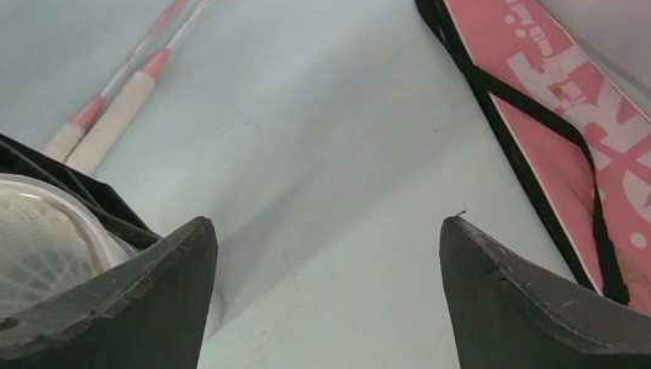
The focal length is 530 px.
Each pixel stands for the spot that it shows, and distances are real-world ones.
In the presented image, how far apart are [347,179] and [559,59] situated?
0.321 meters

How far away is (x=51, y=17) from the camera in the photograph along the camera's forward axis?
619 mm

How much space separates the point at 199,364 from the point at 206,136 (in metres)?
0.236

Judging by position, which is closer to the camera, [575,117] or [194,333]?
[194,333]

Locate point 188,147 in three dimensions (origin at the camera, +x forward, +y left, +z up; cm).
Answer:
(57.4, 14.9, 4.0)

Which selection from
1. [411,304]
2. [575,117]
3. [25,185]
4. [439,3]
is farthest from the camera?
[439,3]

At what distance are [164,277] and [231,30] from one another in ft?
1.901

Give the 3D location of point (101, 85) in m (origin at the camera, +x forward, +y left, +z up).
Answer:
(0.591, 0.251, 0.111)

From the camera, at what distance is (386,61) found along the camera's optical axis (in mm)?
649

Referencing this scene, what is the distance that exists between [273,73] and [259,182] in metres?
0.140

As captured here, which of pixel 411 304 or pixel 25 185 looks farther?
pixel 411 304

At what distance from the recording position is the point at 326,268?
541mm

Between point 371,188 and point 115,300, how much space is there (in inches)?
19.69

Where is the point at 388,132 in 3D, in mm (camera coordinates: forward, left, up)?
(611, -73, 60)

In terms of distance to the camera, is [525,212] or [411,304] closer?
[411,304]

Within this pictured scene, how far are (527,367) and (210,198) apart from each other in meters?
0.494

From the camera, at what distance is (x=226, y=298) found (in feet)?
1.701

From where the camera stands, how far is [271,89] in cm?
61.5

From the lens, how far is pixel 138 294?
0.307ft

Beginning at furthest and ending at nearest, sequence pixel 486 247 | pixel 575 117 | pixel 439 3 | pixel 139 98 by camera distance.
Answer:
1. pixel 439 3
2. pixel 575 117
3. pixel 139 98
4. pixel 486 247

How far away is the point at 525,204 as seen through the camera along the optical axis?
59.4 cm

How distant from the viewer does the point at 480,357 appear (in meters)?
0.112

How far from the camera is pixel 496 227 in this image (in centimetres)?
57.9
